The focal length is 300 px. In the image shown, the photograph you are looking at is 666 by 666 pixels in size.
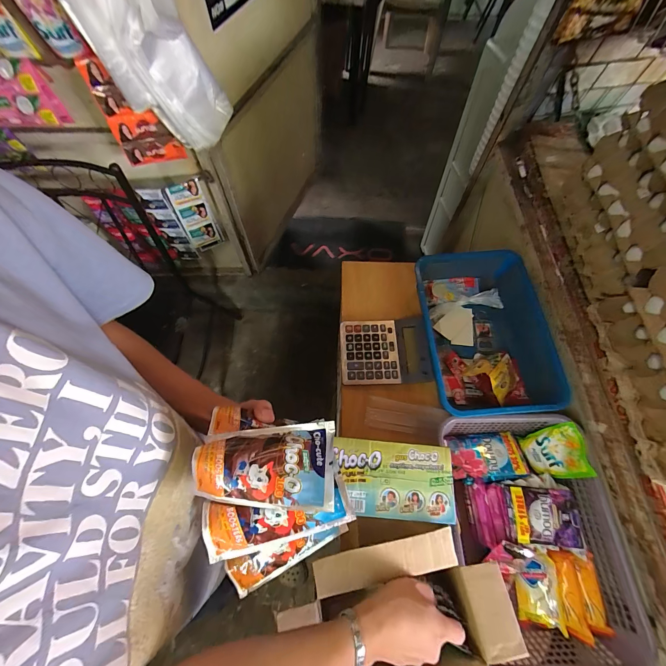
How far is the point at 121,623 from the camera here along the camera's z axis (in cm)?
24.4

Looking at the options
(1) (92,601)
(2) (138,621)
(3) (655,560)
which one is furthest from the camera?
(3) (655,560)

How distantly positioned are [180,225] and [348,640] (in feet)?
3.458

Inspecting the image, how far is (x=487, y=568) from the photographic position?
0.403 metres

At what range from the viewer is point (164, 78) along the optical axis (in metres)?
0.608

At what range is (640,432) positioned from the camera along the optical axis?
465 mm

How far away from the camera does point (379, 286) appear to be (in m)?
0.722

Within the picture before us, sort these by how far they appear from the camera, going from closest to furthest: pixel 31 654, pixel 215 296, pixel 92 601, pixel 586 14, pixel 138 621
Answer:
1. pixel 31 654
2. pixel 92 601
3. pixel 138 621
4. pixel 586 14
5. pixel 215 296

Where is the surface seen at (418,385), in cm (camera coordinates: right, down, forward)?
(17.8, 11.0, 62.8)

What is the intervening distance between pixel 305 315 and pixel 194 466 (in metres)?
1.153

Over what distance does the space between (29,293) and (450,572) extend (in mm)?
552

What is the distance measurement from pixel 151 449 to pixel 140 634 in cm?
15.0

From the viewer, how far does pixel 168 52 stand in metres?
0.586

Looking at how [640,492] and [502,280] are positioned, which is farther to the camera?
[502,280]

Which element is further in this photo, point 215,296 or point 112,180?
point 215,296

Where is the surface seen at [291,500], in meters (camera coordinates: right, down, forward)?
(-0.038, 0.154, 0.277)

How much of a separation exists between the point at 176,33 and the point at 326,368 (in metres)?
1.186

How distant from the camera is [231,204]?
100.8 centimetres

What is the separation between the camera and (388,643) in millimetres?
329

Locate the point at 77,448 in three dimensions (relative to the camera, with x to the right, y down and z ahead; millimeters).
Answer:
(-190, 86, 224)

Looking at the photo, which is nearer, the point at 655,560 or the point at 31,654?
the point at 31,654

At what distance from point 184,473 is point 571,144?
3.560 ft

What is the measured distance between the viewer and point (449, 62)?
7.011 ft
